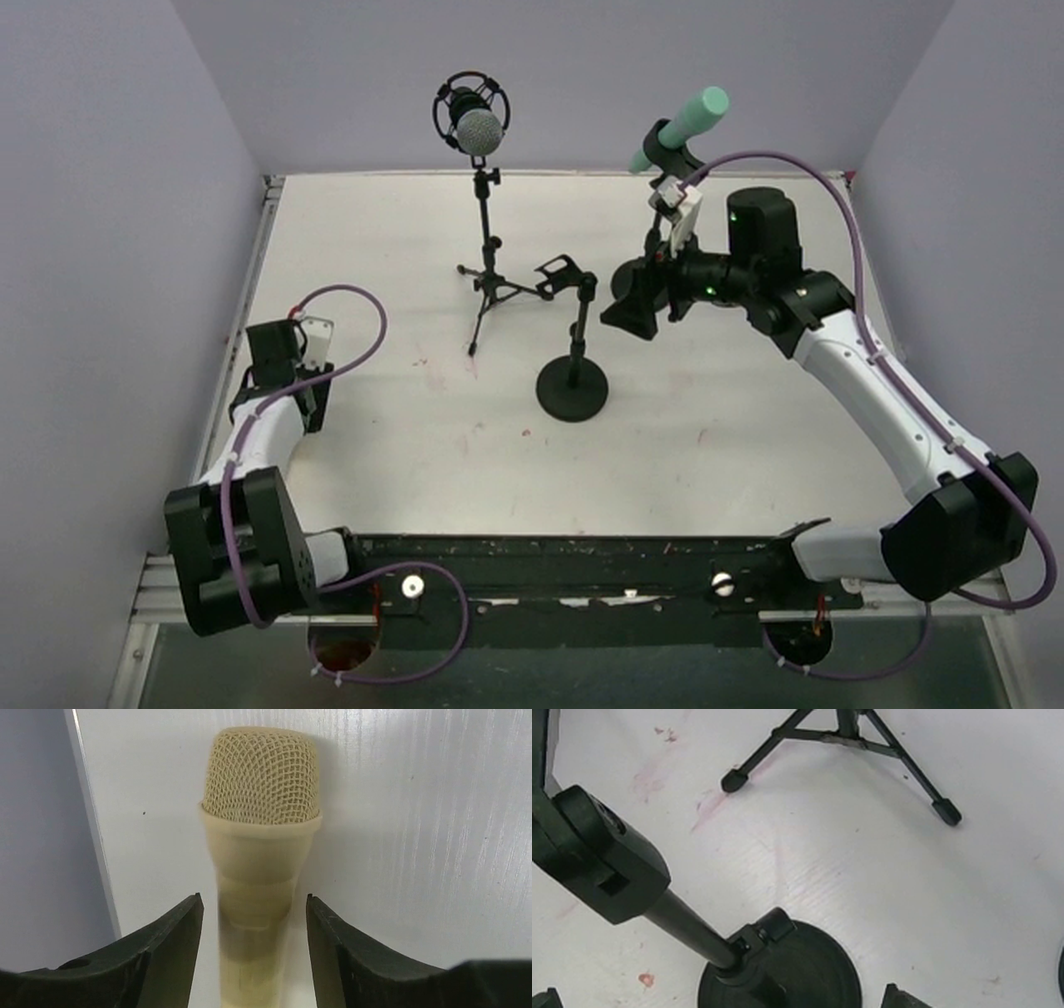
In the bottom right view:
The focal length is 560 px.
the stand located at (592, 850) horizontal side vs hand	Left.
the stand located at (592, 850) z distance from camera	121 mm.
